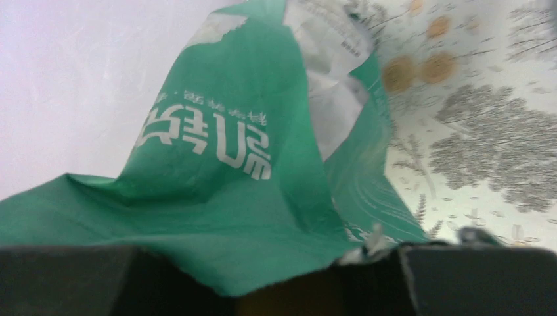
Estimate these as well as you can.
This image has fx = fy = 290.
Query: What depth would a depth sensor at the camera report for the surface at 192,99? [cm]
Result: 8.7
Query: how about the surface at 523,66, is it farther than 10 centimetres from the camera
Result: yep
Query: Depth estimate for the surface at 511,286, please. [cm]
Result: 3.1
Query: Check which of the surface at 422,177 and the surface at 189,288 is farther from the camera.
Result: surface at 422,177
Query: Would you say the surface at 173,108 or the surface at 520,102 is farther from the camera?
Result: surface at 520,102
